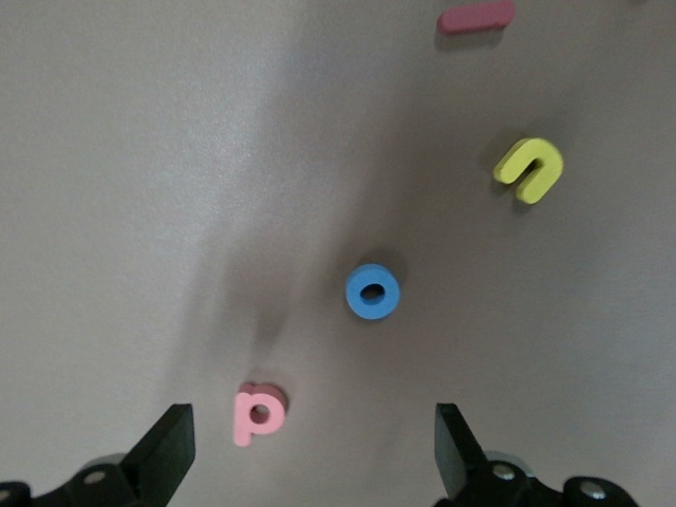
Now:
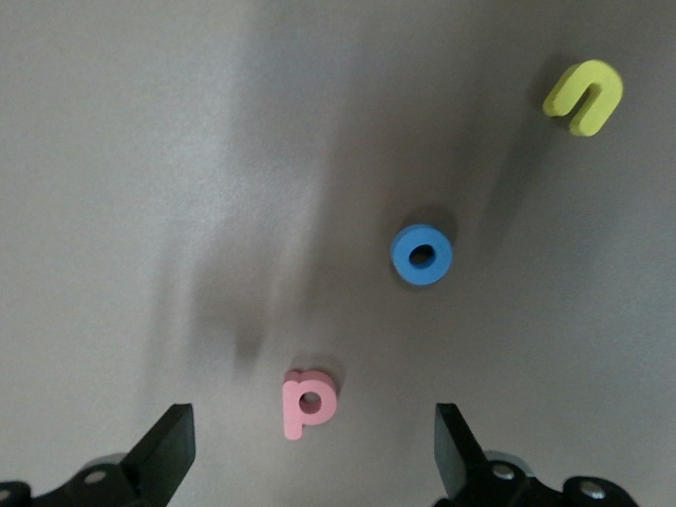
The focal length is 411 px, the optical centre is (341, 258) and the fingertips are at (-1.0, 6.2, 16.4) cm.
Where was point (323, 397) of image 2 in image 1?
[273, 410]
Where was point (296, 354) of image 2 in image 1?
[252, 368]
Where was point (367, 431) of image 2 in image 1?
[311, 444]
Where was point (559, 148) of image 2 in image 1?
[504, 211]
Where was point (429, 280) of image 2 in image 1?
[377, 315]
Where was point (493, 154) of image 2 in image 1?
[445, 210]
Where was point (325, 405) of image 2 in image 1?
[274, 417]
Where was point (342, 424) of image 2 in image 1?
[289, 435]
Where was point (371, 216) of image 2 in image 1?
[331, 252]
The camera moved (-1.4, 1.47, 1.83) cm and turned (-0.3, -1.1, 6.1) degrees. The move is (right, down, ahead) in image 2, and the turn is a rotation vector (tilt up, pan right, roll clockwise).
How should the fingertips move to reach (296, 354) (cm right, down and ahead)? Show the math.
Same point in image 1: (252, 368)
Lens distortion: small
With the camera's turn undone = (252, 368) rotated by (0.3, 1.1, -6.1) degrees = (272, 374)
Parallax in x = 272 - 296 = -24 px
Pixels from centre = 272 - 341 = -69 px
Depth = (focal length * move right - pixels from centre * move ahead) / parallax = (411 * (-1.4) - (-69) * 1.83) / (-24) = (-575.4 - (-126.27)) / (-24) = -449.13 / (-24) = 18.7 cm
Right of the camera = (x - centre x) * depth / focal length = (296 - 341) * 18.7 / 411 = -2.0 cm
Down from the camera = (y - centre y) * depth / focal length = (354 - 258) * 18.7 / 411 = 4.4 cm
Offset = (right, down, depth) - fingertips = (-2.0, 4.4, 18.7) - (-1.0, 6.2, 16.4) = (-1.0, -1.8, 2.3) cm
Between the fingers? no
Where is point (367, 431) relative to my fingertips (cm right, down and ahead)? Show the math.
Same point in image 1: (311, 444)
Lens distortion: small
With the camera's turn undone = (311, 444) rotated by (0.3, 1.1, -6.1) degrees = (339, 443)
Parallax in x = 339 - 367 = -28 px
Pixels from centre = 339 - 341 = -2 px
Depth = (focal length * move right - pixels from centre * move ahead) / parallax = (411 * (-1.4) - (-2) * 1.83) / (-28) = (-575.4 - (-3.66)) / (-28) = -571.74 / (-28) = 20.4 cm
Right of the camera = (x - centre x) * depth / focal length = (367 - 341) * 20.4 / 411 = 1.3 cm
Down from the camera = (y - centre y) * depth / focal length = (431 - 258) * 20.4 / 411 = 8.6 cm
Offset = (right, down, depth) - fingertips = (1.3, 8.6, 20.4) - (-1.0, 6.2, 16.4) = (2.3, 2.4, 4.0) cm
Between the fingers? no
